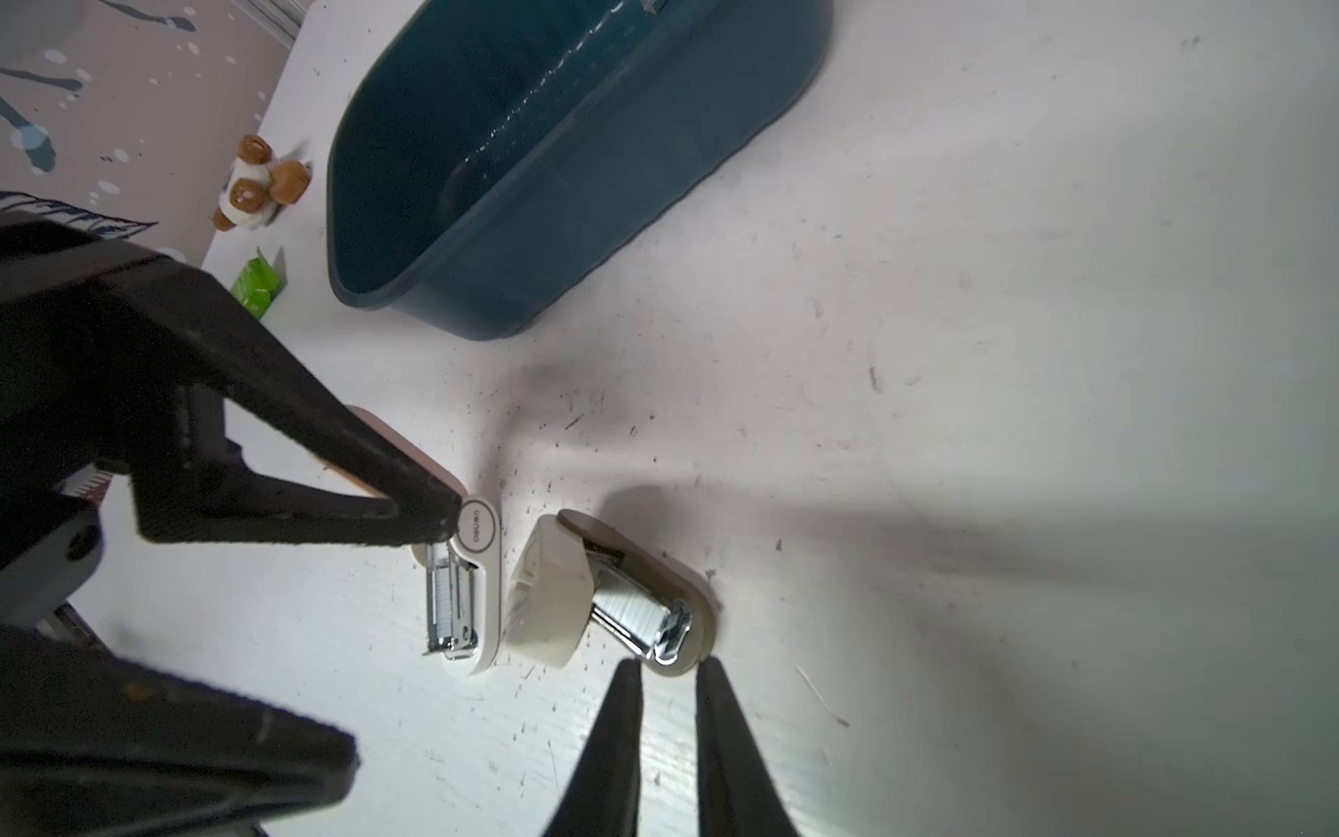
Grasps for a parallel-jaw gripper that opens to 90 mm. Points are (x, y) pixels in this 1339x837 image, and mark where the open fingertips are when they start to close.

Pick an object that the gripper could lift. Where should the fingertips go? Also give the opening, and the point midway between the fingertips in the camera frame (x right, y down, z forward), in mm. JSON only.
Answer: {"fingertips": [[529, 665], [672, 527]], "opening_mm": 72, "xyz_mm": [-24, 60, 162]}

